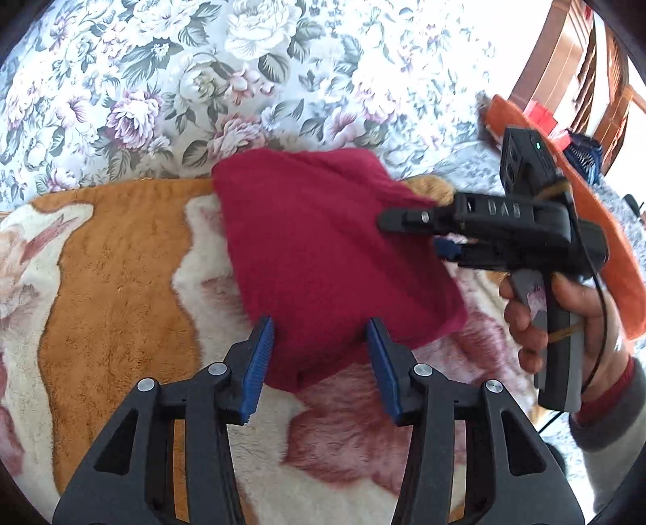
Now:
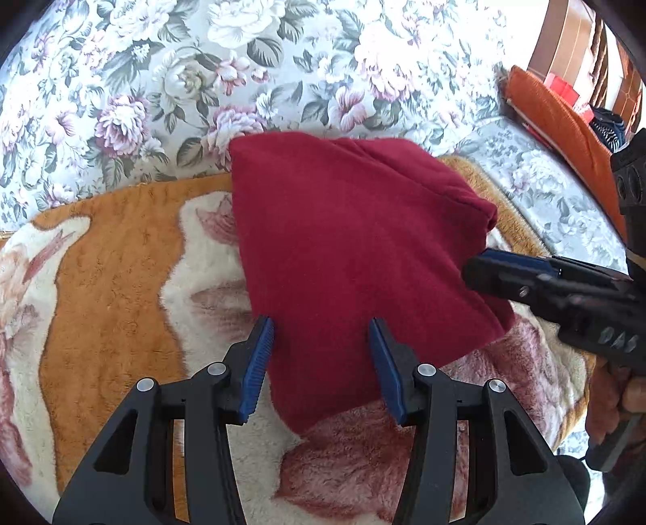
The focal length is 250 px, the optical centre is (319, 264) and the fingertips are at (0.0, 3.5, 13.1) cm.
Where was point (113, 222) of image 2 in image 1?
[118, 212]
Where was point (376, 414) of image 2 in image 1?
[366, 388]
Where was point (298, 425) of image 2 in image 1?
[304, 392]
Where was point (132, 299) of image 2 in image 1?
[143, 283]
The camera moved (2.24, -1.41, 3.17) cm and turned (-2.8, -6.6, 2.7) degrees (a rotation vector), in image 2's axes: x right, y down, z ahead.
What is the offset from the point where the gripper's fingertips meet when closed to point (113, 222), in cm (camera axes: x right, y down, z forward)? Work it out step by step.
Same point in image 1: (118, 212)
Lens distortion: too large to triangulate
Depth ≈ 20.7 cm
Right of the camera ≈ -23.3 cm
Down from the camera ≈ -4.8 cm
Offset = (right, down, depth) - fingertips = (-23.3, -4.8, 20.7) - (0.0, 3.5, 13.1) = (-23.3, -8.3, 7.6) cm
Between the fingers? no
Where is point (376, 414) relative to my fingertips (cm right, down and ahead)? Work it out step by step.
Same point in image 1: (366, 388)
Lens distortion: too large to triangulate
Depth ≈ 13.7 cm
Right of the camera ≈ 3.7 cm
Down from the camera ≈ 9.7 cm
Offset = (right, down, depth) - fingertips = (3.7, 9.7, 13.7) - (0.0, 3.5, 13.1) = (3.7, 6.2, 0.6) cm
Between the fingers? no
